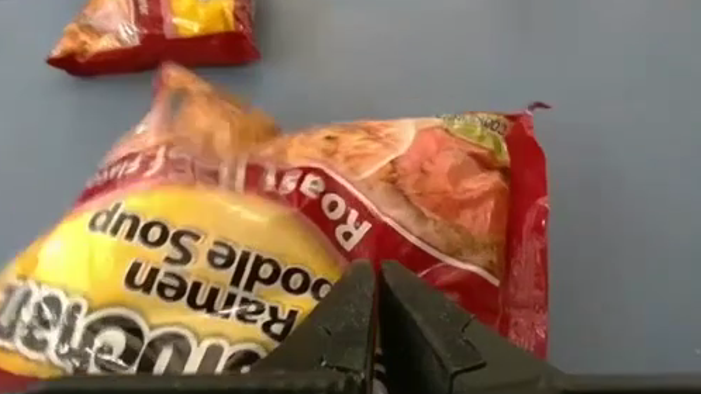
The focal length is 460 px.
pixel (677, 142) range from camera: 17.8 cm
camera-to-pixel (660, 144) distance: 17.8 cm
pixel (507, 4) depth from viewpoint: 27.0 cm
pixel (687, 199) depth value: 15.7 cm
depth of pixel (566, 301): 13.3 cm
